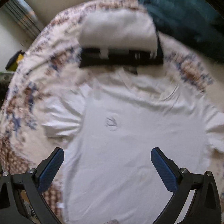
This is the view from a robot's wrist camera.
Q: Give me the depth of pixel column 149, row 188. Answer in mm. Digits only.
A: 184
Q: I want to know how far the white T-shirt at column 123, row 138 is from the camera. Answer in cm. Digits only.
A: 23.7
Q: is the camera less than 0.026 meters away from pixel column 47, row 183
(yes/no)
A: No.
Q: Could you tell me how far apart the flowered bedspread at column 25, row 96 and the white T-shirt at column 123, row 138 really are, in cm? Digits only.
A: 45.2
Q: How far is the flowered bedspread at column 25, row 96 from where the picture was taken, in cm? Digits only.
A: 35.1
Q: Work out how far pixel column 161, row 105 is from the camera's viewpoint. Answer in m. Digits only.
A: 0.242
